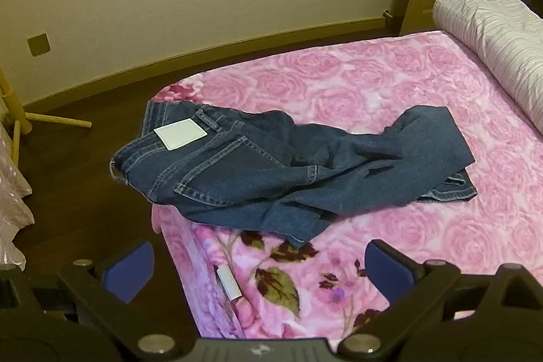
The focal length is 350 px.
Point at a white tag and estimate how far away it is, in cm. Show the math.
Pixel: (180, 134)
Endpoints: (160, 141), (198, 124)
Size in the image = √((198 − 160)² + (141 − 124)²) = 42 px
Physical size ≈ 7.3 cm
Depth = focal length × physical size ÷ size in the image = 350 × 7.3 ÷ 42 = 60.8 cm
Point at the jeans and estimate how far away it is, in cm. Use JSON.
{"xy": [267, 174], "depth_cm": 52.3}
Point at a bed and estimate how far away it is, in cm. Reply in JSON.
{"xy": [502, 150], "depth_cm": 66.9}
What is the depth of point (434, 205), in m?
0.57
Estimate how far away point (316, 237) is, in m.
0.51
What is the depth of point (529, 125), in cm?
71.9
